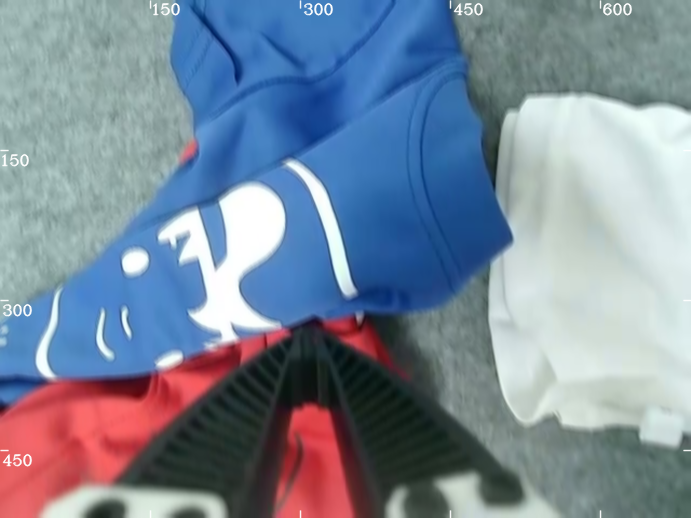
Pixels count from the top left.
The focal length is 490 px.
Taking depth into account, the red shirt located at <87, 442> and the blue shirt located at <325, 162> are 13.5 centimeters apart.
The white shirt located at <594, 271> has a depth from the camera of 18.7 centimeters.
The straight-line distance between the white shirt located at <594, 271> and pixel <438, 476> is 13.7 centimeters.
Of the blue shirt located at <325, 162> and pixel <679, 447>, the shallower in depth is the blue shirt located at <325, 162>.
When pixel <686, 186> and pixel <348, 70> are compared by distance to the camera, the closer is pixel <686, 186>.
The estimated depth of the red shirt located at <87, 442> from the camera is 18.1 centimeters.
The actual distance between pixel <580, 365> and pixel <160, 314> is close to 15.9 centimeters.
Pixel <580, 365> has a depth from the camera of 18.5 centimeters.
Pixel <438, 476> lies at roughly 8.0 centimeters from the camera.
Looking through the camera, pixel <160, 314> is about 18.3 centimeters away.
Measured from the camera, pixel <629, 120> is 17.8 centimeters away.
